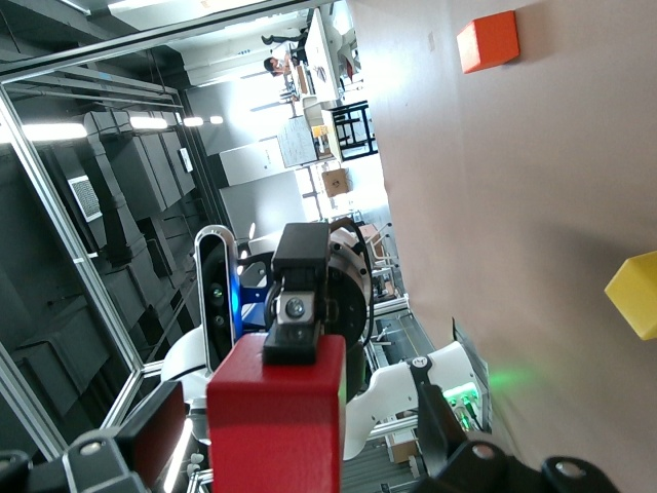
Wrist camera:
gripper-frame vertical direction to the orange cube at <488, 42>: up
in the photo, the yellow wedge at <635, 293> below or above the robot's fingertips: above
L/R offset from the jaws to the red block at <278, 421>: left 1.1 centimeters
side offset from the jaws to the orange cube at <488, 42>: right 19.1 centimeters
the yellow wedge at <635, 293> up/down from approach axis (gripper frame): up 1.0 centimeters
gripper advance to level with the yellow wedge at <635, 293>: 13.5 centimeters
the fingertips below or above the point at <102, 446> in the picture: above
